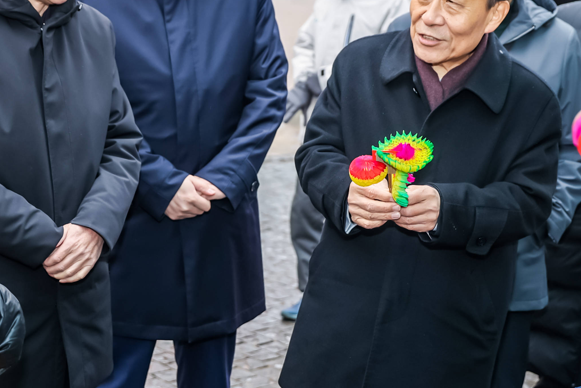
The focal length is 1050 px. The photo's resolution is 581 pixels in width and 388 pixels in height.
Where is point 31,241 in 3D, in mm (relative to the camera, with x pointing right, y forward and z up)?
(-638, 2569, -116)

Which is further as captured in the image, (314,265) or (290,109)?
(290,109)

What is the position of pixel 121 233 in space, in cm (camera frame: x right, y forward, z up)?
(-51, 316, -12)

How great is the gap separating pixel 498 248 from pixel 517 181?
0.60 ft

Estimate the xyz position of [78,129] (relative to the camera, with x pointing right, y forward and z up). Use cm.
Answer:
(-56, 274, 17)

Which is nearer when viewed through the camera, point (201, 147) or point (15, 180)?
point (15, 180)

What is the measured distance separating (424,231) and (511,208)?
9.3 inches

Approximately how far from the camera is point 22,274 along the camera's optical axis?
2.69m

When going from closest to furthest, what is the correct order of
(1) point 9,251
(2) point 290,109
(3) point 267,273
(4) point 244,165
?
(1) point 9,251 → (4) point 244,165 → (2) point 290,109 → (3) point 267,273

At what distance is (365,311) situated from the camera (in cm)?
267

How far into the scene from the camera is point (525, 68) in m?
2.81

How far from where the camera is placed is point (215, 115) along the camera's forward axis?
330 cm

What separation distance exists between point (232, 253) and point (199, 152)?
339 mm

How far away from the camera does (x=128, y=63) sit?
3.21m

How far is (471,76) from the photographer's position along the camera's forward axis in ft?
8.69

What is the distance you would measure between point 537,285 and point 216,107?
111cm

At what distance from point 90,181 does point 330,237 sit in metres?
0.66

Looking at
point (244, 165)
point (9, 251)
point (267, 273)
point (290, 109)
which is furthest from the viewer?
point (267, 273)

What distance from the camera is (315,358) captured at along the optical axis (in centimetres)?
273

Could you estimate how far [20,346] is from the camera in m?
2.08

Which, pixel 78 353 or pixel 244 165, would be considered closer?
pixel 78 353

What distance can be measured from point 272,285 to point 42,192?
133 inches

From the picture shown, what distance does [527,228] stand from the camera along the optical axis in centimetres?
266
